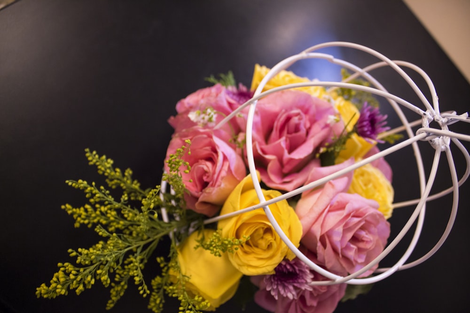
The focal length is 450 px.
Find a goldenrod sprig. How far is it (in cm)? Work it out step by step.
Position in the image: (115, 175)
Opposite edges: (85, 150), (143, 196)
Span in pixels = √((143 - 85)² + (196 - 150)²) = 74 px
Physical span ≈ 4.8 cm
Depth = focal length × physical span / span in pixels = 450 × 4.8 / 74 = 29.2 cm
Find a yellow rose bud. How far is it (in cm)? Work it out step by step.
Position in the image: (258, 230)
Opposite edges: (243, 179), (271, 272)
Span in pixels = √((271 - 243)² + (272 - 179)²) = 97 px
Physical span ≈ 5.9 cm
Depth = focal length × physical span / span in pixels = 450 × 5.9 / 97 = 27.4 cm
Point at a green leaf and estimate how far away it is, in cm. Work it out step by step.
Position in the image: (356, 291)
Opposite edges: (341, 299), (373, 284)
Span in pixels = √((373 - 341)² + (299 - 284)²) = 35 px
Physical span ≈ 2.5 cm
Depth = focal length × physical span / span in pixels = 450 × 2.5 / 35 = 32.1 cm
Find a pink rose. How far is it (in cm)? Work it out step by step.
Position in the image: (290, 136)
Opposite edges: (272, 187), (306, 93)
Span in pixels = √((306 - 272)² + (187 - 93)²) = 100 px
Physical span ≈ 6.7 cm
Depth = focal length × physical span / span in pixels = 450 × 6.7 / 100 = 30.1 cm
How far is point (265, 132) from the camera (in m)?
0.313
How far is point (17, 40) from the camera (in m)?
0.344
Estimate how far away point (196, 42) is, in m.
0.414
